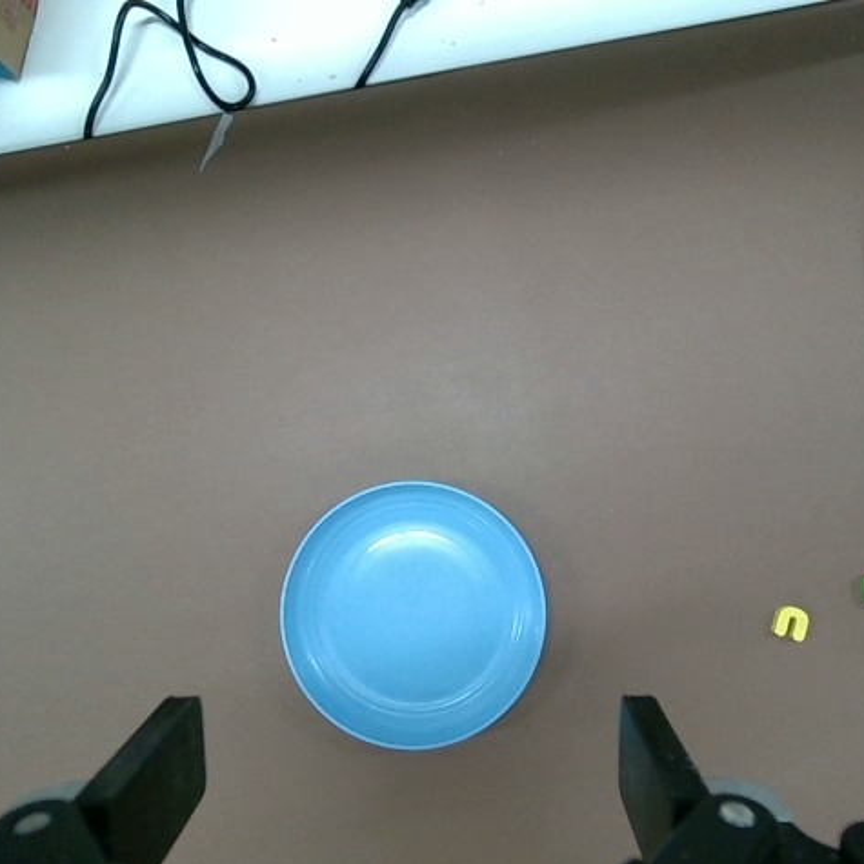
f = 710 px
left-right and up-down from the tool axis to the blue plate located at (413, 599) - left 1 in and down 4 in
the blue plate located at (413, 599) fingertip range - 15 in
